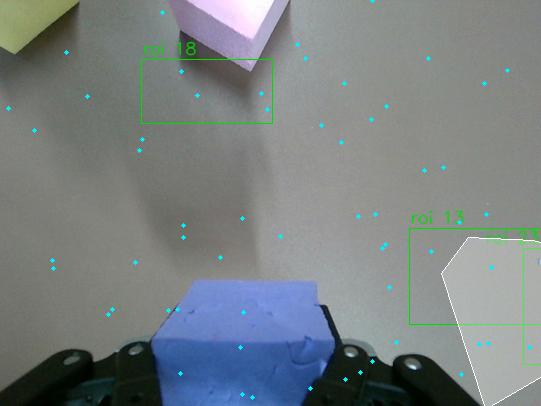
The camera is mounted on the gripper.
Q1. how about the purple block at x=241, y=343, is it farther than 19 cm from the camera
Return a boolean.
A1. False

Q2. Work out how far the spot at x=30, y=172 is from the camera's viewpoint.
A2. 23.9 cm

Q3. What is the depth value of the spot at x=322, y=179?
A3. 25.9 cm

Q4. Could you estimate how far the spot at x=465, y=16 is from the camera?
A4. 25.6 cm

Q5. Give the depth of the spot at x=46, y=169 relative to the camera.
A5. 24.0 cm

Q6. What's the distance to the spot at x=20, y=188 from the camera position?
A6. 23.9 cm

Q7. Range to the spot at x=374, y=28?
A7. 25.1 cm

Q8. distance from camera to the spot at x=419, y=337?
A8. 27.9 cm

